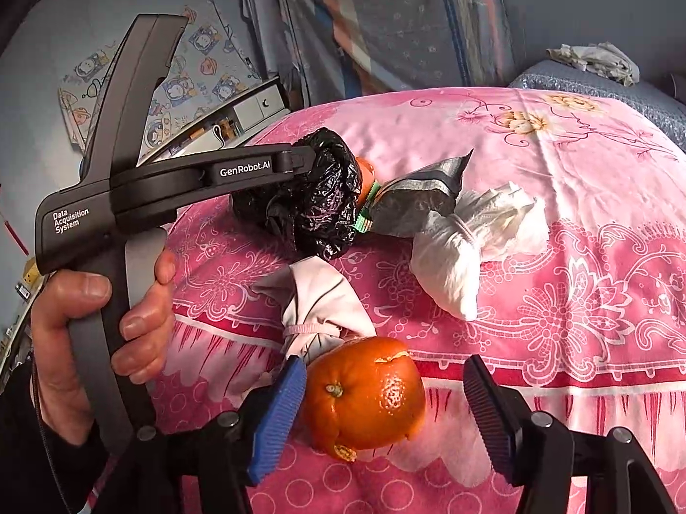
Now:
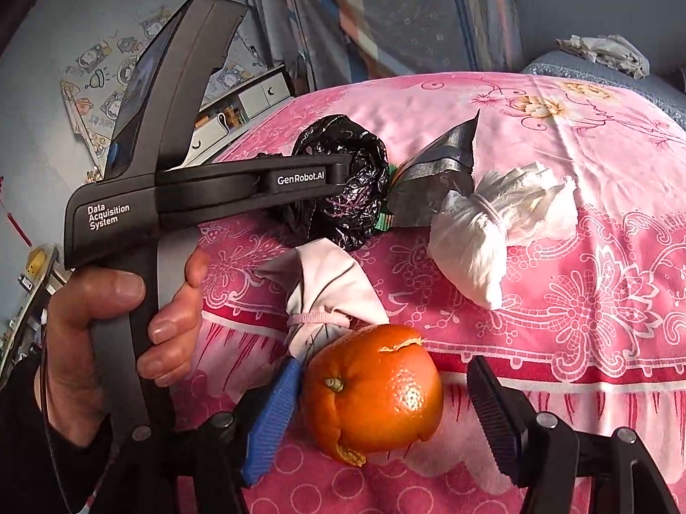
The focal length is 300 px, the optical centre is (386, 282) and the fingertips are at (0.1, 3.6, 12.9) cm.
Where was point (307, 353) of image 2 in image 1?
[304, 361]
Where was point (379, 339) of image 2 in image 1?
[372, 350]
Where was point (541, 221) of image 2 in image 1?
[512, 239]
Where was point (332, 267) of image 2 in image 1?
[323, 283]
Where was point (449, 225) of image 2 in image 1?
[428, 244]
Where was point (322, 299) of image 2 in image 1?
[315, 311]
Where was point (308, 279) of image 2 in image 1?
[302, 293]
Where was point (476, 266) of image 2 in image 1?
[451, 282]
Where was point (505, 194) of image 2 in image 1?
[479, 214]
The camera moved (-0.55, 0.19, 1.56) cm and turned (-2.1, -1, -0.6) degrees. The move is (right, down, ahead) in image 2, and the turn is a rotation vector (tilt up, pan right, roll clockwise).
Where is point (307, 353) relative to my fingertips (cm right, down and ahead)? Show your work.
Same point in image 1: (304, 361)
Lens distortion: small
With the camera's turn undone = (304, 361) rotated by (2.1, 1, 0.6) degrees = (310, 348)
Parallax in y = 348 - 353 = -5 px, too small to triangulate
Depth by eye ~ 12.5 cm
Right of the camera ~ -3.4 cm
Down from the camera ~ 3.1 cm
From the fingertips = (right, down, depth) - fingertips = (-3.4, 3.1, 12.5) - (0.1, 3.6, 12.9) = (-3.5, -0.5, -0.4) cm
Between the fingers? maybe
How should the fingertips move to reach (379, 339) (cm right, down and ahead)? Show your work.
Same point in image 1: (372, 350)
Lens distortion: small
With the camera's turn undone = (372, 350) rotated by (2.1, 1, 0.6) degrees = (377, 338)
Parallax in x = 377 - 379 = -2 px, too small to triangulate
Depth by eye ~ 10.9 cm
Right of the camera = (x - centre x) * depth / focal length = (379 - 386) * 10.9 / 300 = -0.3 cm
Down from the camera = (y - centre y) * depth / focal length = (339 - 282) * 10.9 / 300 = 2.1 cm
From the fingertips = (right, down, depth) - fingertips = (-0.3, 2.1, 10.9) - (0.1, 3.6, 12.9) = (-0.4, -1.5, -2.0) cm
Between the fingers? no
